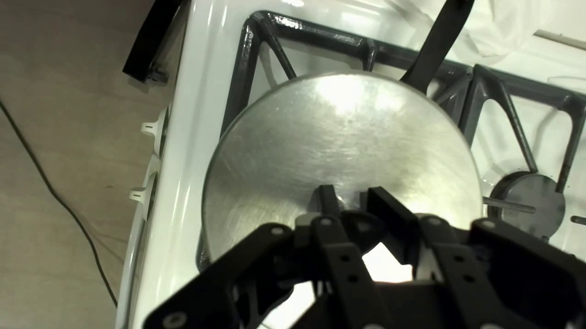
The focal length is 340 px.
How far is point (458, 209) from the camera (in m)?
0.176
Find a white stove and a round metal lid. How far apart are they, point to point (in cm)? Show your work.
White stove: at (548, 62), depth ≈ 34.8 cm
Round metal lid: at (346, 130), depth ≈ 17.1 cm
Offset in the image plane ≈ 25.2 cm
Depth offset = 34.8 - 17.1 = 17.7 cm
Distance = √(offset in the image plane² + depth offset²) = √(25.2² + 17.7²) = 30.8 cm
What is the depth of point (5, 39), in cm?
112.8
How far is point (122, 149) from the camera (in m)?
1.224
